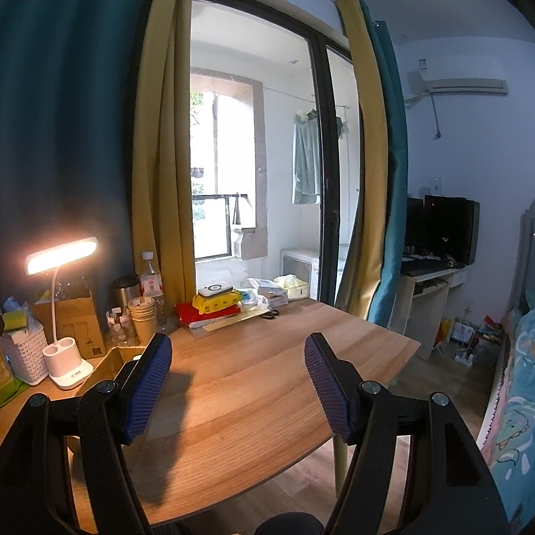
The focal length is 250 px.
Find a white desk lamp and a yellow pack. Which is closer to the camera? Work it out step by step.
White desk lamp: pixel (68, 370), depth ~ 45.8 cm
Yellow pack: pixel (231, 298), depth ~ 74.9 cm
Comparison: 45.8 < 74.9
Closer to the camera: white desk lamp
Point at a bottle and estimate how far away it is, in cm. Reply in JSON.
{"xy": [151, 277], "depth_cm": 67.2}
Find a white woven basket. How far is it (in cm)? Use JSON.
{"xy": [30, 361], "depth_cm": 39.5}
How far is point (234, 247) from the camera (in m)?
2.622
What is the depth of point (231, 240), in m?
2.685
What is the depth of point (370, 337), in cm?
58.7
